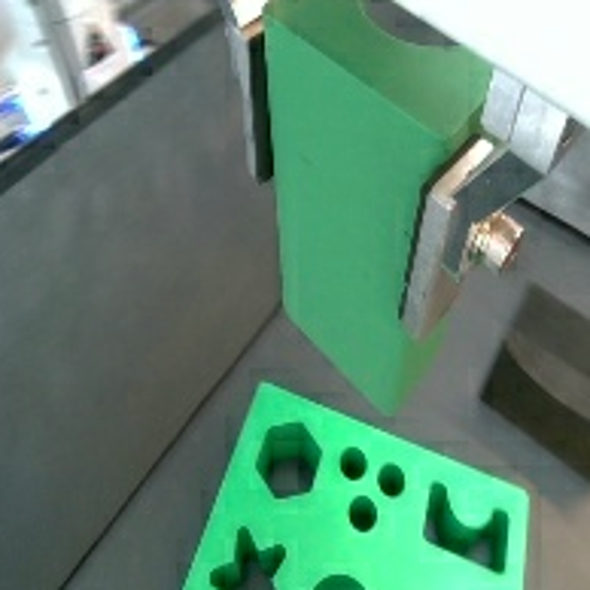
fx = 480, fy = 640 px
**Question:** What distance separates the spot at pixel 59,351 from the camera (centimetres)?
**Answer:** Its depth is about 39.0cm.

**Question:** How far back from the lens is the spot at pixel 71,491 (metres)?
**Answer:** Maybe 0.390m.

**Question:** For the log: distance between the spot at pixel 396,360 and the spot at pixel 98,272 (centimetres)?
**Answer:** 31.2cm or so.

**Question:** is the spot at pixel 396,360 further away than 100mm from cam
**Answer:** Yes

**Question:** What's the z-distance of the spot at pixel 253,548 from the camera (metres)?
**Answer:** It's roughly 0.372m from the lens.

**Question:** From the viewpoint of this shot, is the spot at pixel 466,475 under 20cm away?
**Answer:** No

